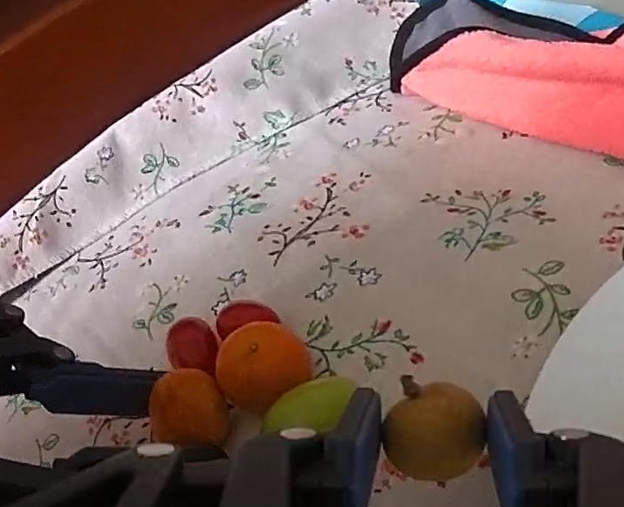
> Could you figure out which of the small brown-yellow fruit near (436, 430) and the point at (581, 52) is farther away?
point at (581, 52)
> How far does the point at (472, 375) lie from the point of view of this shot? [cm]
20.9
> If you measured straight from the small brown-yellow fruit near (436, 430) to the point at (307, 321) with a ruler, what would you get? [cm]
12.4
